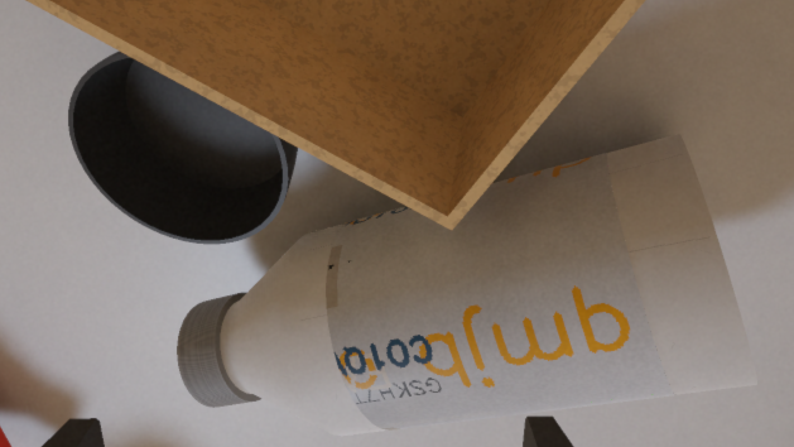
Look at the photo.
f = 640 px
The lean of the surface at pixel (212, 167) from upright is 90 degrees.
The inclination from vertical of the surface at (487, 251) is 28 degrees.
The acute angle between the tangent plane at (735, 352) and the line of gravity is 89 degrees.
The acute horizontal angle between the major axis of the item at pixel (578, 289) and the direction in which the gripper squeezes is 26 degrees.
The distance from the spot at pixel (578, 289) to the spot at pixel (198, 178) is 4.2 inches.
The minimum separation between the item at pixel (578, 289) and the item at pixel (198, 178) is 0.3 inches.
